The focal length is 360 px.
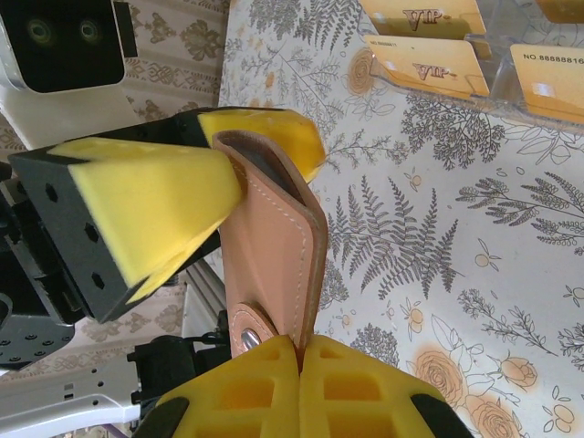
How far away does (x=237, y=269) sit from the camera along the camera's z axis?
0.375ft

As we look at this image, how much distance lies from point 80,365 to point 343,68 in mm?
732

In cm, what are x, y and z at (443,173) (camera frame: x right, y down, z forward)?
(10.2, -3.1, 24.5)

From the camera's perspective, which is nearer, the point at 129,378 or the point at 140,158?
the point at 140,158

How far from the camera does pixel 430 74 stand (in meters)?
0.23

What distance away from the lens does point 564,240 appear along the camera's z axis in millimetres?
184

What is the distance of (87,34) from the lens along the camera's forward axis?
141 mm

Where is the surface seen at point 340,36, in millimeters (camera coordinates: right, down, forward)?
(44, -174, 337)

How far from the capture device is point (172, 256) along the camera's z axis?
94 millimetres

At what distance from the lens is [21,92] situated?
0.14m

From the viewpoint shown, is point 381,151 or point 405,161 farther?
point 381,151

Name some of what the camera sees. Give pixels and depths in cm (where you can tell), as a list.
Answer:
- card holder [274,246]: 8.8 cm
- clear rack [493,96]

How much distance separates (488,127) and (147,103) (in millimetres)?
576

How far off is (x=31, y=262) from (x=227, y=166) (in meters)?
0.09

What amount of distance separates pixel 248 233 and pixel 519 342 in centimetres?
18.7

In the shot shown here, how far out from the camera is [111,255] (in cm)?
9.2

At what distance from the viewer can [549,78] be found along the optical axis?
16.1 centimetres

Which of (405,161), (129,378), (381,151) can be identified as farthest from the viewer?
(129,378)
